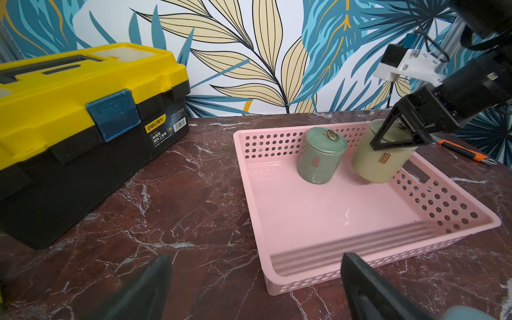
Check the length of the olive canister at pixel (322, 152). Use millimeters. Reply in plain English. Somewhere around 107 mm.
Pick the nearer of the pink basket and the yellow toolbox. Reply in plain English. The yellow toolbox, by the look of it.
